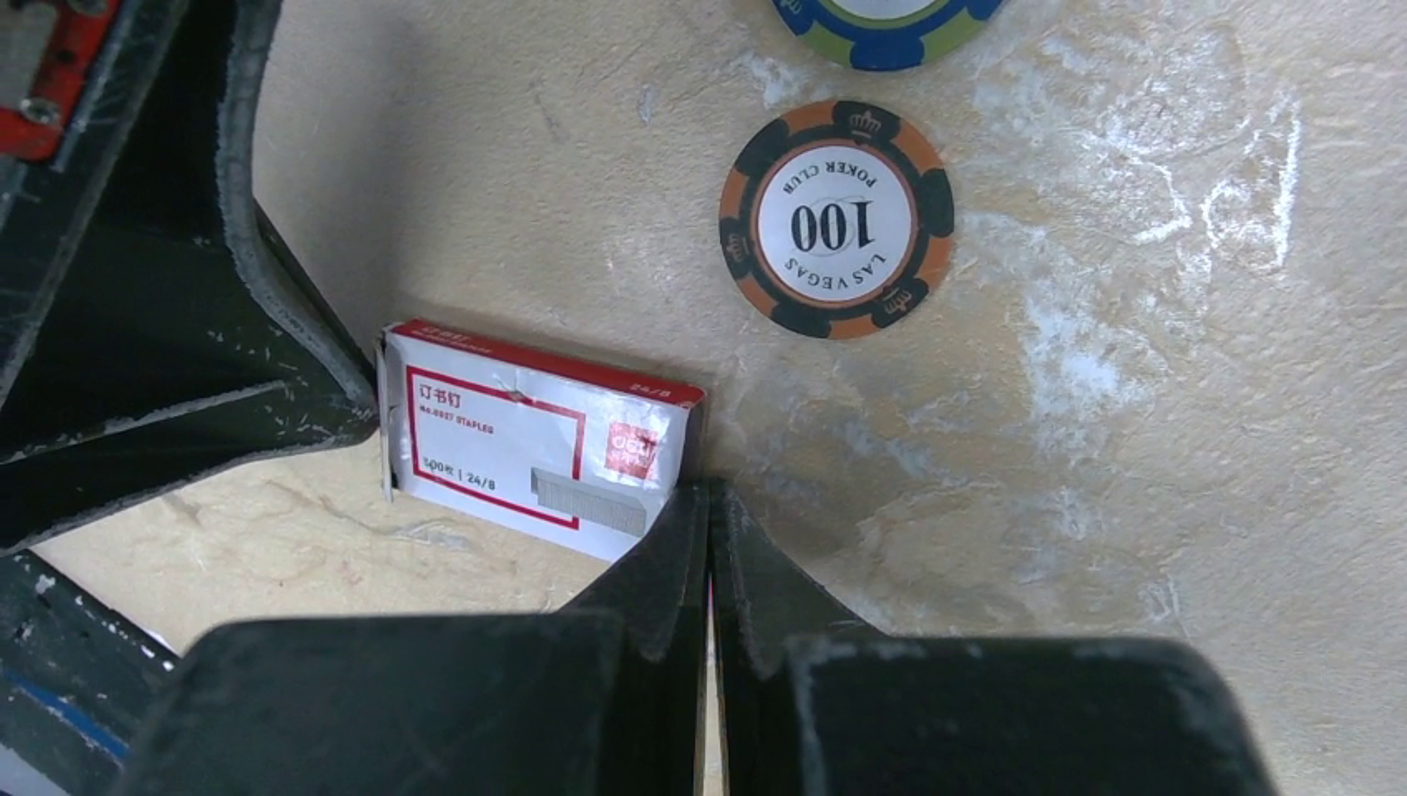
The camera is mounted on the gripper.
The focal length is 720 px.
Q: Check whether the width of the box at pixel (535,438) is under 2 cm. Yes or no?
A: No
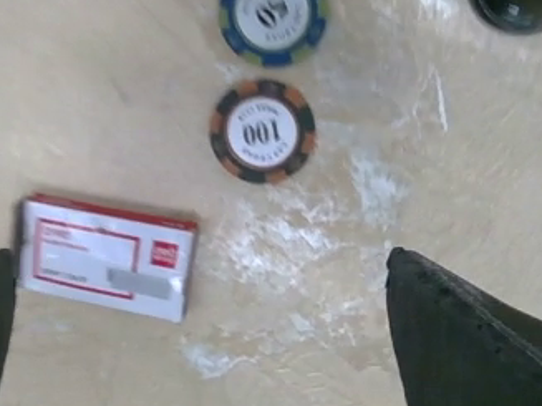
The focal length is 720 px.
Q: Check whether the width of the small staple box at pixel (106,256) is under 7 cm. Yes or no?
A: Yes
